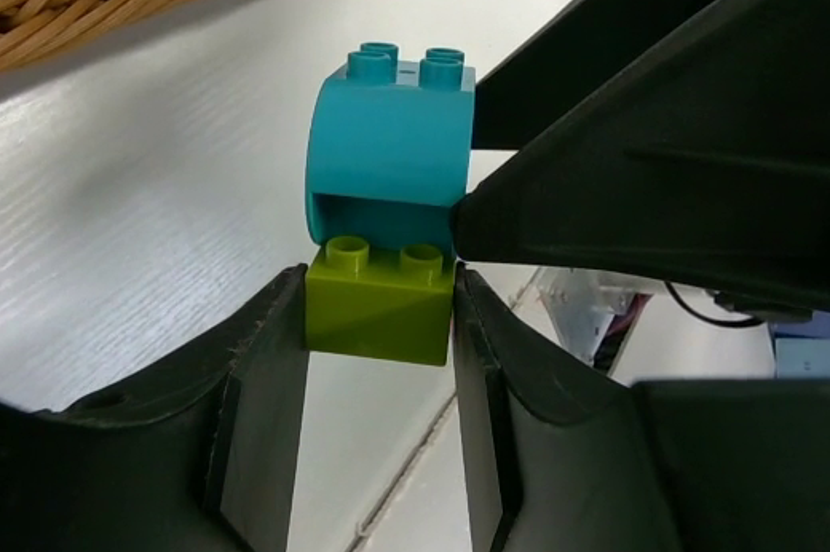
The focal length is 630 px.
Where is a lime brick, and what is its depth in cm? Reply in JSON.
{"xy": [379, 302], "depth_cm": 13.1}
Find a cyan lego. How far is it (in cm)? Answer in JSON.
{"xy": [393, 118], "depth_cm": 12.4}
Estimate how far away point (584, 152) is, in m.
0.11
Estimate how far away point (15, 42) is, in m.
0.14
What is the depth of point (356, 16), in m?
0.30
